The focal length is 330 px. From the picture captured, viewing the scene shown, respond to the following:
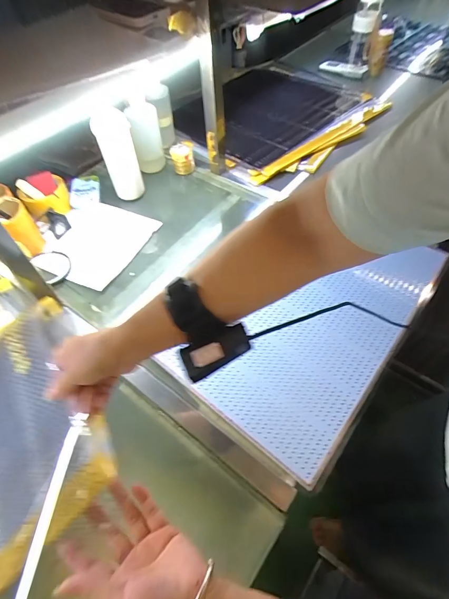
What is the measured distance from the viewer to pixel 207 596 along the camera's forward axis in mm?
268

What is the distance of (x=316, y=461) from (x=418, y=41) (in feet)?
5.83

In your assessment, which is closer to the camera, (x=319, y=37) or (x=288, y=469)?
(x=288, y=469)

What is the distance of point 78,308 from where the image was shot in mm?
603

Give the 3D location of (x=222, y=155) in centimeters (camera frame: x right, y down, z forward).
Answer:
(-0.6, -36.3, 83.1)

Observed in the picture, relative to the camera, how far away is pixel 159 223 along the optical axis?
28.17 inches

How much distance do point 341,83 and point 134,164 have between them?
0.87m

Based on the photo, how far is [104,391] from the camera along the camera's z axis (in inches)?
14.64

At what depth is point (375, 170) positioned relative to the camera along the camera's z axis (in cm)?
23.4

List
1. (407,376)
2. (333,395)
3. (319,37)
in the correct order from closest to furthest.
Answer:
1. (333,395)
2. (407,376)
3. (319,37)

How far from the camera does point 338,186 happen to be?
25.9cm

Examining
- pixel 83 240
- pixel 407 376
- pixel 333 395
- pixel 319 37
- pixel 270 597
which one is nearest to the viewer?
pixel 270 597

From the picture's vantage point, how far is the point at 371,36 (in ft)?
3.72

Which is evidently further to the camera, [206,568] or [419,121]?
[206,568]

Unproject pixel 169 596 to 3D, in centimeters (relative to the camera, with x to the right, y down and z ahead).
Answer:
(-4.4, 23.8, 26.4)

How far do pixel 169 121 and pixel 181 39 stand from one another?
0.22m

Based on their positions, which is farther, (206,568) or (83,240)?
(83,240)

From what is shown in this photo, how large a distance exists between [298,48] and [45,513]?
5.687ft

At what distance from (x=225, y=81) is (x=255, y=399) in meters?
1.13

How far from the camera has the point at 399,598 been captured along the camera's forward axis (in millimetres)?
717

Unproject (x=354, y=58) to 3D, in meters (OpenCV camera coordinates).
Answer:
(0.479, -0.887, 1.212)

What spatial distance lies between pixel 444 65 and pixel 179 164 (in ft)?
3.89

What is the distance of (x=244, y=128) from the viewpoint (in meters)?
0.93
